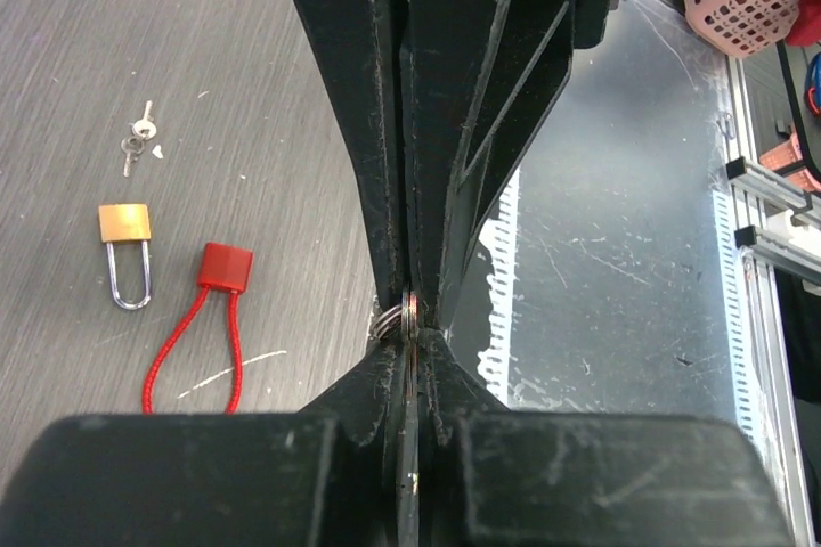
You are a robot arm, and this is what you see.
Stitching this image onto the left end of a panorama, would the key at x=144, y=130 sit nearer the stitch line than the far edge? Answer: no
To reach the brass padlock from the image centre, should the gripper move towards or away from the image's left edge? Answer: towards
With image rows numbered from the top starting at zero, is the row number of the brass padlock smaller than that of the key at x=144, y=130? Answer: no
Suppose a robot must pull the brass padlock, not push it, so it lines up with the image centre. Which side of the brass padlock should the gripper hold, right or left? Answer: right
